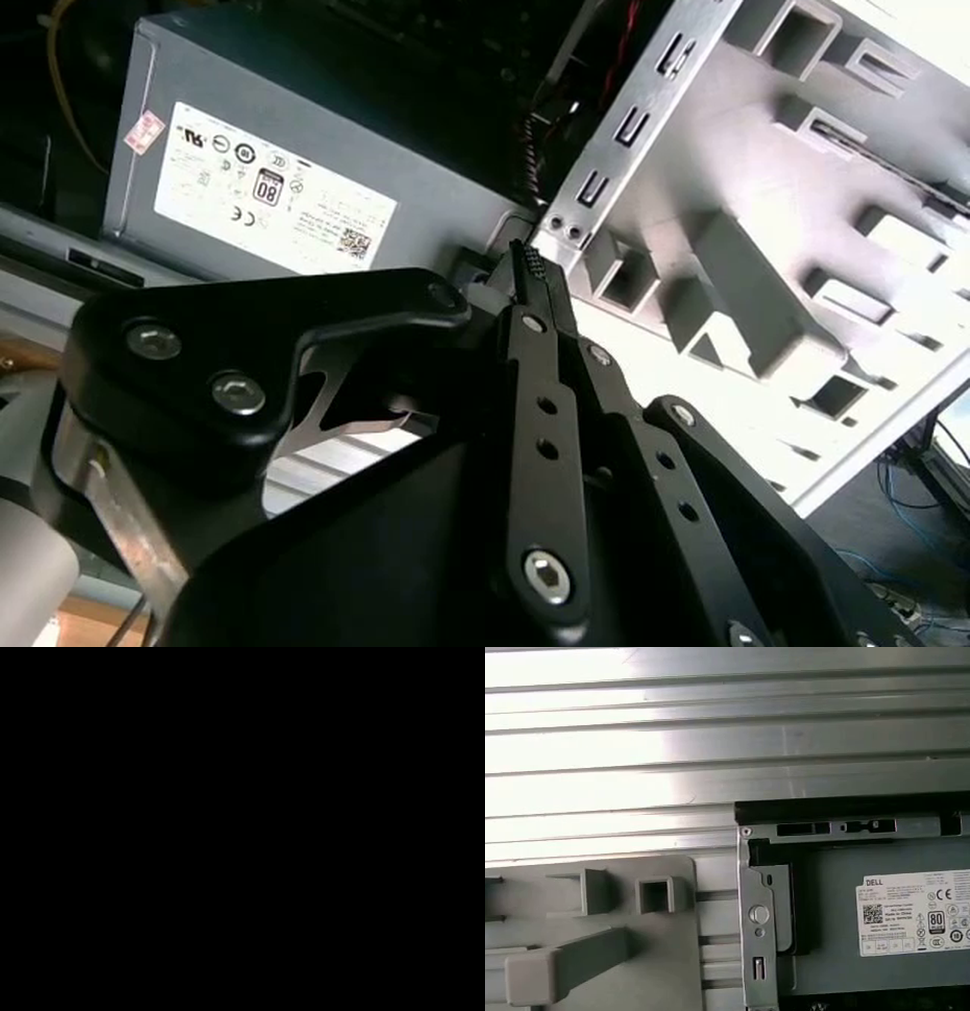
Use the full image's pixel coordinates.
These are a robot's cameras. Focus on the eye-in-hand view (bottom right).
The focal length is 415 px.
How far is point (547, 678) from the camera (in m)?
0.377
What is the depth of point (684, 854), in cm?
37.1
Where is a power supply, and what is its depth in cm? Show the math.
Pixel: (906, 928)
Edges: (897, 840), (906, 987)
Size in pixels = √((906 − 897)² + (987 − 840)²) = 147 px
Real size ≈ 7.8 cm
Depth = focal length × real size / size in pixels = 415 × 7.8 / 147 = 22.0 cm
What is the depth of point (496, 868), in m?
0.365
